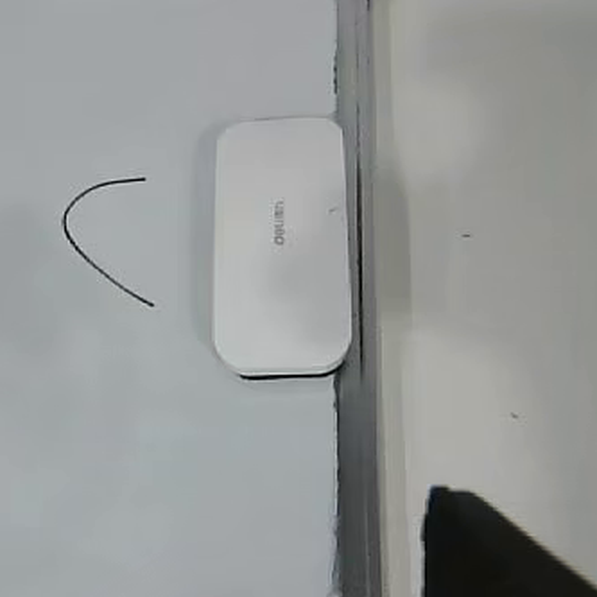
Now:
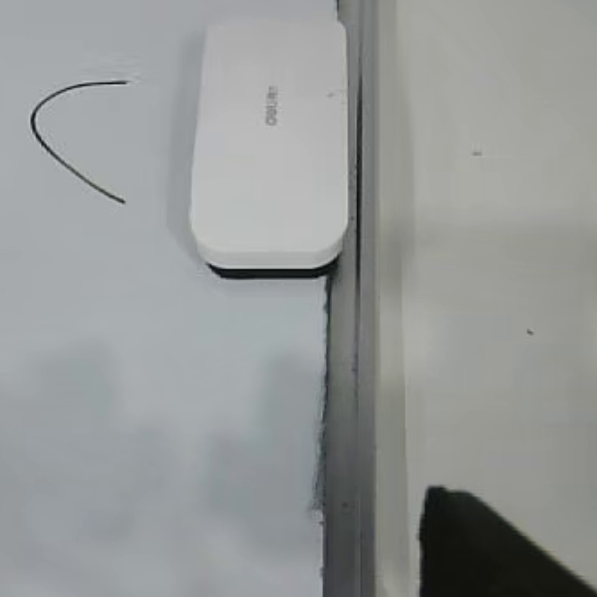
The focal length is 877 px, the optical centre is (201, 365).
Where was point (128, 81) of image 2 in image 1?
[147, 178]
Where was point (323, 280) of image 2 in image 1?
[332, 378]
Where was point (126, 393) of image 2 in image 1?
[169, 491]
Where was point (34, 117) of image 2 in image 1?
[65, 219]
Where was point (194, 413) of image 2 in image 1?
[227, 508]
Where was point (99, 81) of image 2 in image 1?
[121, 179]
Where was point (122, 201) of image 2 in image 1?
[151, 304]
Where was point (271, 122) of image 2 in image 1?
[279, 242]
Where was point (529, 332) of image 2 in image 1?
[512, 417]
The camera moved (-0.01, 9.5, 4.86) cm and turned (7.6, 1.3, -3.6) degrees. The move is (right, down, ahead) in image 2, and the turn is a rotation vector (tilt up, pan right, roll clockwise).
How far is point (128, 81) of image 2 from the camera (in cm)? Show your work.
Match in image 1: (147, 178)
Lens distortion: small
Without the rotation = (147, 178) rotated by (-7.6, -1.3, 3.6) degrees = (136, 293)
Shift in y = 293 - 81 = 212 px
Pixels from centre = 293 - 365 = -72 px
Depth = (focal length * move down - pixels from centre * move ahead) / shift = (877 * 9.5 - (-72) * 4.86) / 212 = (8331.5 - (-349.92)) / 212 = 8681.42 / 212 = 41.0 cm
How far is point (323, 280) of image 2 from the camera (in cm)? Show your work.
Match in image 1: (332, 378)
Lens distortion: small
Without the rotation = (332, 378) rotated by (-7.6, -1.3, 3.6) degrees = (308, 503)
Shift in y = 503 - 280 = 223 px
Pixels from centre = 503 - 365 = 138 px
Depth = (focal length * move down - pixels from centre * move ahead) / shift = (877 * 9.5 - 138 * 4.86) / 223 = (8331.5 - 670.68) / 223 = 7660.82 / 223 = 34.4 cm
